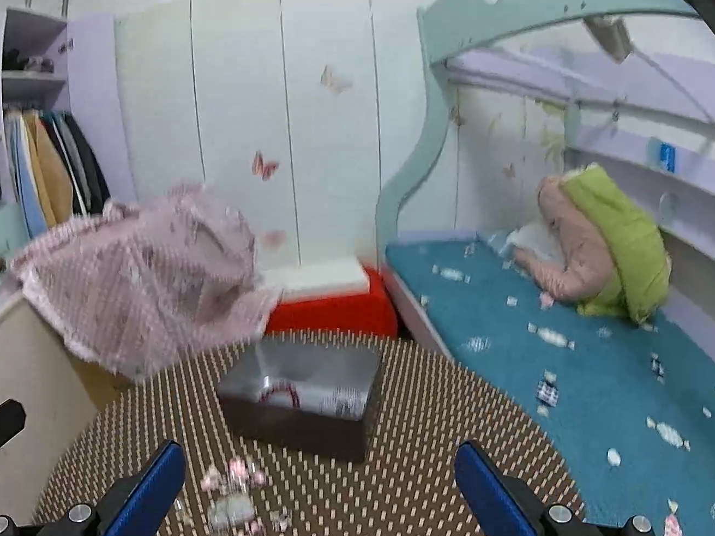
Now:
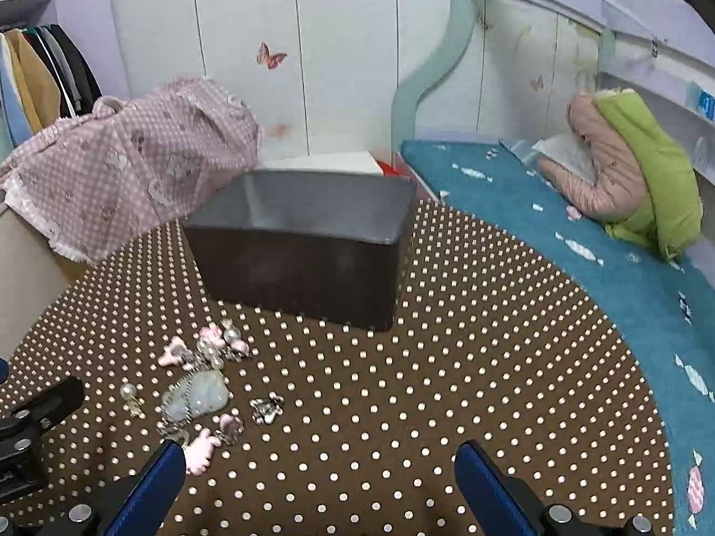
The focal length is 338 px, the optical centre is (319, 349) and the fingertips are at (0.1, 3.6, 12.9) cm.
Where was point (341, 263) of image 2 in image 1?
[327, 415]
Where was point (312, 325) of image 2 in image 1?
[309, 459]
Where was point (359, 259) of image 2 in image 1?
[341, 413]
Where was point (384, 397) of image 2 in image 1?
[360, 510]
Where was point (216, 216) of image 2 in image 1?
[236, 383]
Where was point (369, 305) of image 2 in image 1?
[348, 447]
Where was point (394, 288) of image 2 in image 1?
[363, 436]
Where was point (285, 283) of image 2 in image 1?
[288, 425]
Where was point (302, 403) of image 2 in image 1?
[305, 514]
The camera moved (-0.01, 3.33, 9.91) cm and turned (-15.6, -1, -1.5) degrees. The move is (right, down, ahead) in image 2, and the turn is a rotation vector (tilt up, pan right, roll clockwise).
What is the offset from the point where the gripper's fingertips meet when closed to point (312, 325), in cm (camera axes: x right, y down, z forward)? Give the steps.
Same point in image 1: (309, 459)
Lens distortion: too large to triangulate
Estimated depth ≈ 22.2 cm
Right of the camera = (x - centre x) · depth / focal length = (312 - 319) · 22.2 / 338 = -0.5 cm
Down from the camera = (y - centre y) · depth / focal length = (325 - 349) · 22.2 / 338 = -1.6 cm
From the fingertips = (right, down, depth) - fingertips = (-0.5, -1.6, 22.2) - (0.1, 3.6, 12.9) = (-0.6, -5.2, 9.3) cm
Would closing now pinch that exact spot? no
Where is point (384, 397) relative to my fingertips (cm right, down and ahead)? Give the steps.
Same point in image 1: (360, 510)
Lens distortion: too large to triangulate
Estimated depth ≈ 18.3 cm
Right of the camera = (x - centre x) · depth / focal length = (384 - 319) · 18.3 / 338 = 3.5 cm
Down from the camera = (y - centre y) · depth / focal length = (397 - 349) · 18.3 / 338 = 2.6 cm
From the fingertips = (right, down, depth) - fingertips = (3.5, 2.6, 18.3) - (0.1, 3.6, 12.9) = (3.4, -1.0, 5.4) cm
Would closing now pinch that exact spot? no
